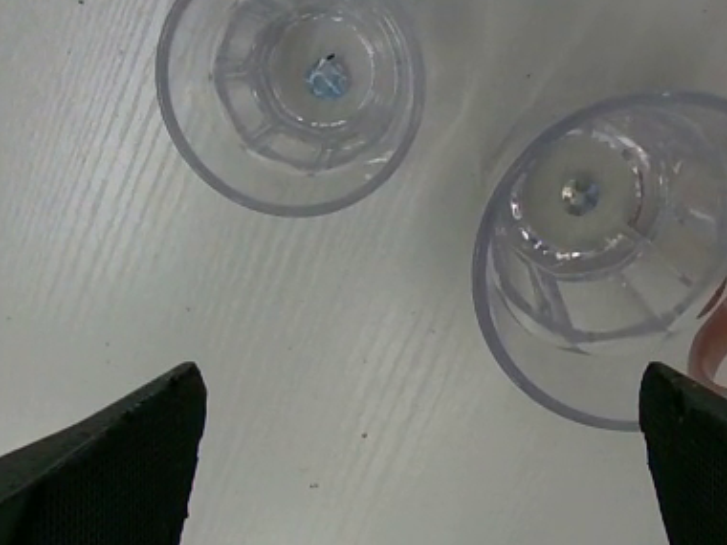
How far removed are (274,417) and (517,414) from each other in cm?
9.1

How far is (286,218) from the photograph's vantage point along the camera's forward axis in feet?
0.857

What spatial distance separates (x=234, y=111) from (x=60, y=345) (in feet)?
0.357

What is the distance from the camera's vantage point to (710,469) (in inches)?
4.20

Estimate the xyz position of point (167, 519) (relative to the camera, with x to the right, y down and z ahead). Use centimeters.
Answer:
(-3.3, 4.2, 13.0)

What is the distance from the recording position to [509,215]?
0.835 ft

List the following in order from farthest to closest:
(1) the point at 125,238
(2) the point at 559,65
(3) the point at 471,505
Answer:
(3) the point at 471,505
(1) the point at 125,238
(2) the point at 559,65

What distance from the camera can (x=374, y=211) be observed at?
10.17 inches

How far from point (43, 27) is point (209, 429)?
0.150 meters

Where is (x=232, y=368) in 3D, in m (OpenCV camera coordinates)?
(-0.048, 0.035, 0.280)

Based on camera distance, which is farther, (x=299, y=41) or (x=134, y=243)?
(x=134, y=243)

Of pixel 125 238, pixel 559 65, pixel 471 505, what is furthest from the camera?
pixel 471 505

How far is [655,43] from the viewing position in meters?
0.234

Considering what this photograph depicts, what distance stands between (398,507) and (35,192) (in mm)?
176

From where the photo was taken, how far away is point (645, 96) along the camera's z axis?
0.240m

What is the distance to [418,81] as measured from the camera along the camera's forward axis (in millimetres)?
243

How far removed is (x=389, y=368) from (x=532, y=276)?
0.062 meters

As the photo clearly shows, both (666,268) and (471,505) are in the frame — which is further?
(471,505)

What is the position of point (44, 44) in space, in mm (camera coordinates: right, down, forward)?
(-102, -73, 249)

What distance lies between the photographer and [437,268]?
26.3 centimetres

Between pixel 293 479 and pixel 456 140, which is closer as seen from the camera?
pixel 456 140

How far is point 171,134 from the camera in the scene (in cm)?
25.1

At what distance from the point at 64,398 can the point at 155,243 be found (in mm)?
73
